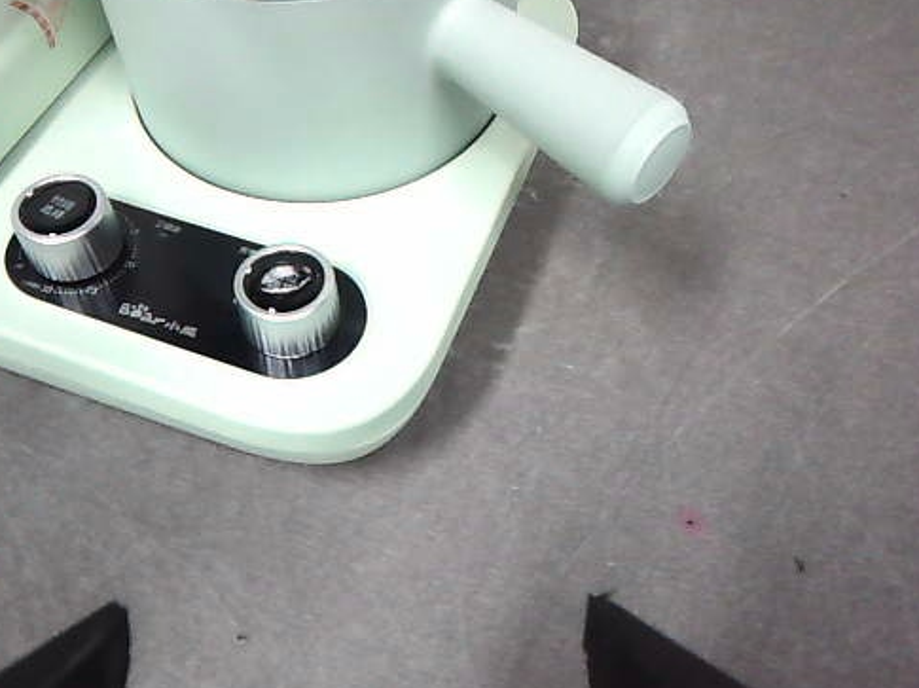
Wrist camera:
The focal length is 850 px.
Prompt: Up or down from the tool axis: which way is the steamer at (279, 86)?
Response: up

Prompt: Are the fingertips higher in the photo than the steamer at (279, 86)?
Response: no

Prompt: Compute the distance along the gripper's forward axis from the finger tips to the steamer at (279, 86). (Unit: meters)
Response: 0.192

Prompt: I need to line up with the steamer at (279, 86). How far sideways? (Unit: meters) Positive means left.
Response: 0.024

